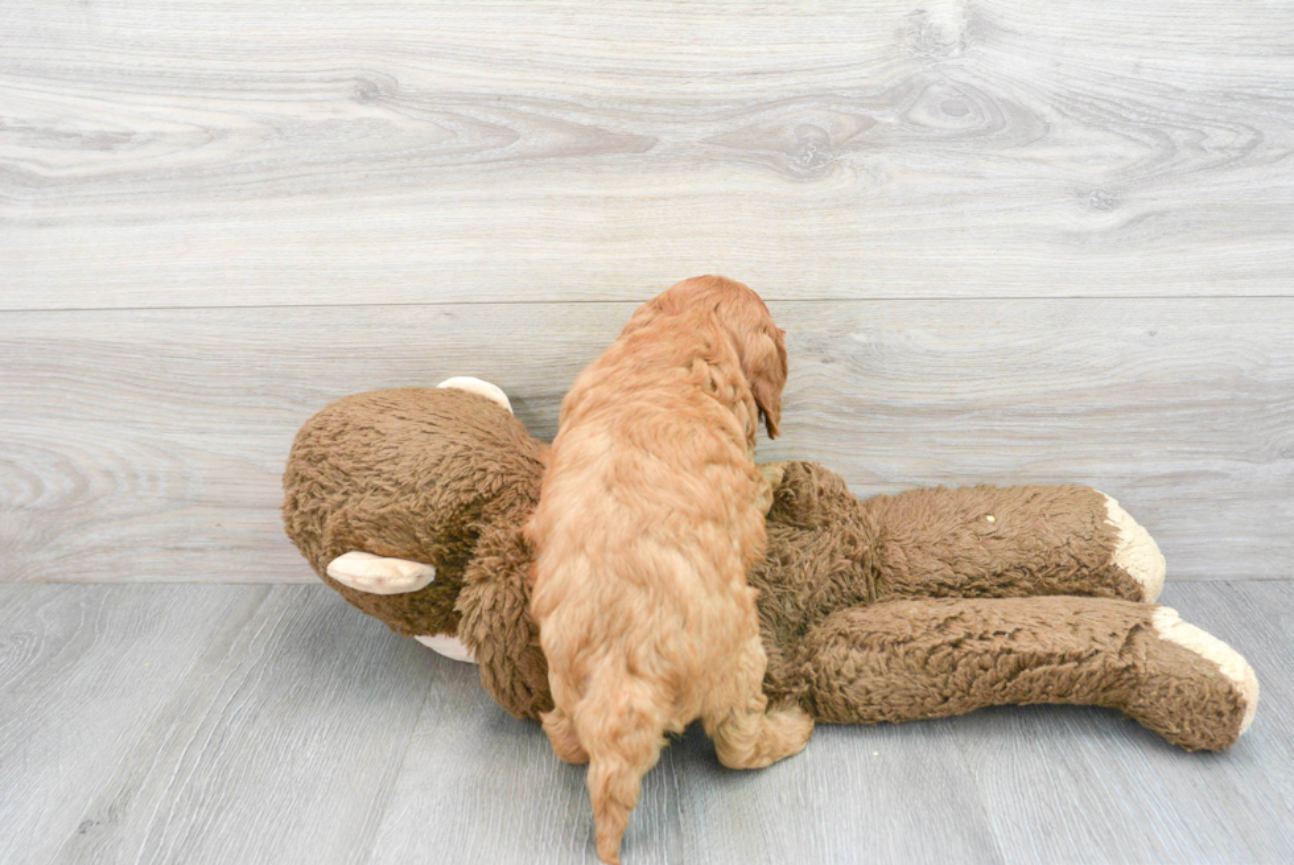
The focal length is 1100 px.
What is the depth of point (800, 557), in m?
0.749
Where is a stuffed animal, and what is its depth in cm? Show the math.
Pixel: (817, 577)
Endpoints: (289, 498), (1247, 663)
Apparent span = sqrt((1247 - 289)**2 + (663 - 498)**2) = 972 px
True span ~ 64.0 cm
Depth = focal length * true span / apparent span = 1100 * 64.0 / 972 = 72.4 cm
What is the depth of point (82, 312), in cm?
84.8
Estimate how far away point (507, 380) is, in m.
0.842
